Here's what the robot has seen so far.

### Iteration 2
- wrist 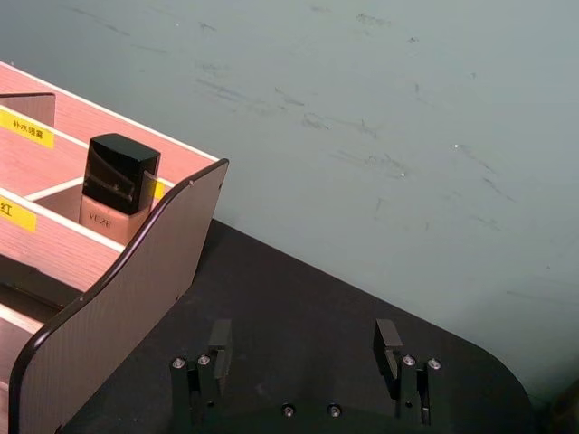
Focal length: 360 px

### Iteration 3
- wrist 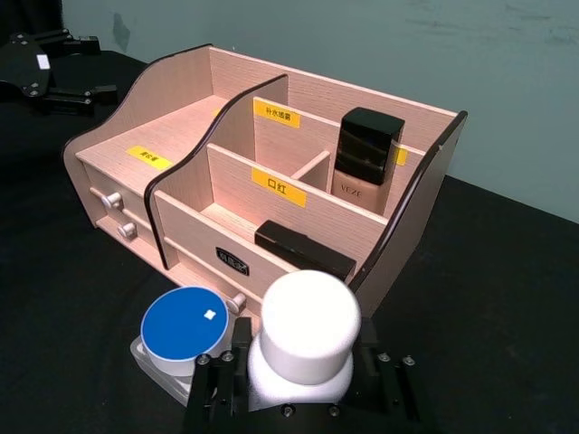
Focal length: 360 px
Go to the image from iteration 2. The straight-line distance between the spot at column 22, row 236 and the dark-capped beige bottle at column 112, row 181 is 63 mm.
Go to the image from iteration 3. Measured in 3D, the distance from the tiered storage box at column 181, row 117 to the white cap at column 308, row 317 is 311 mm.
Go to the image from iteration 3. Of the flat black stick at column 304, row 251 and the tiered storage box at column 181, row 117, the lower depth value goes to the flat black stick.
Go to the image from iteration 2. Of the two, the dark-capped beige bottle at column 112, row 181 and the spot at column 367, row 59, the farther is the spot at column 367, row 59.
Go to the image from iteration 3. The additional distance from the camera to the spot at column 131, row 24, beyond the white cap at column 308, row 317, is 600 mm.
